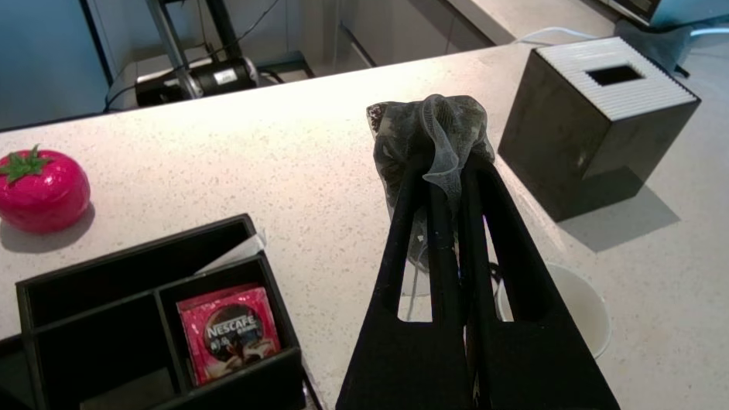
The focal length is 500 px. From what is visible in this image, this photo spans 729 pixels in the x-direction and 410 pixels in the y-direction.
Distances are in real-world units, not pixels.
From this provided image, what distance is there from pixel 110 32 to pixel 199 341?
4.968 ft

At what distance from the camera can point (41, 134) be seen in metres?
0.60

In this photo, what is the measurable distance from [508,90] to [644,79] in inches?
9.20

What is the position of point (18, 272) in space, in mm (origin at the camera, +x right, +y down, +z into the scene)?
(-308, 60, 483)

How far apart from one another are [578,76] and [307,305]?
0.34 metres

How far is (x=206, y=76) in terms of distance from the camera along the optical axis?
134.9 centimetres

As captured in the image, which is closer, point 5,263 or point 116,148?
point 5,263

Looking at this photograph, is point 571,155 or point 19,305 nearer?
point 19,305

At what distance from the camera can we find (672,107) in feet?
1.54

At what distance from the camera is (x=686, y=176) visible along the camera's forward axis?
2.022 ft

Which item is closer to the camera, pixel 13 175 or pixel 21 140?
pixel 13 175

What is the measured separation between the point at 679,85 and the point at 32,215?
0.64 meters

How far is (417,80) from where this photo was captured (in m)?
0.71

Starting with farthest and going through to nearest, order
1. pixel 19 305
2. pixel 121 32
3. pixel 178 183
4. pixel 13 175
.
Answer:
pixel 121 32
pixel 178 183
pixel 13 175
pixel 19 305

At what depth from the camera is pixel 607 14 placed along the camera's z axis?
0.87 m

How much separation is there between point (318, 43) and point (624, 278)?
143.0cm

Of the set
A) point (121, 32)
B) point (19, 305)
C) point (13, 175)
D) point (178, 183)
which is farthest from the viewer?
point (121, 32)

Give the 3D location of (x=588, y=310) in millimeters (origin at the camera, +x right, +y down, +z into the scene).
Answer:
(180, 84, 391)

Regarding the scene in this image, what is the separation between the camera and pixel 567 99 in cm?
48.3

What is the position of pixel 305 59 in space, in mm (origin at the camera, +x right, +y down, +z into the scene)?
(-217, -555, 1944)

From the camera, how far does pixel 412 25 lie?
3.718 ft

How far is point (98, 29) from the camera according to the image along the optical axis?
1.59m

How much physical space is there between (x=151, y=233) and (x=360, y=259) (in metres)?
0.21
